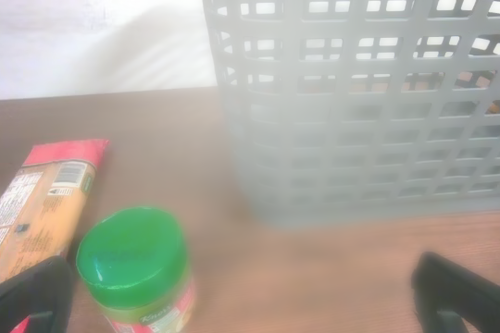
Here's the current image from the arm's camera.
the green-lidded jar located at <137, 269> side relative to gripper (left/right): Left
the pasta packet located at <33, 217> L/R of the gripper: Left
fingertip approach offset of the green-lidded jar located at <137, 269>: 0.064 meters
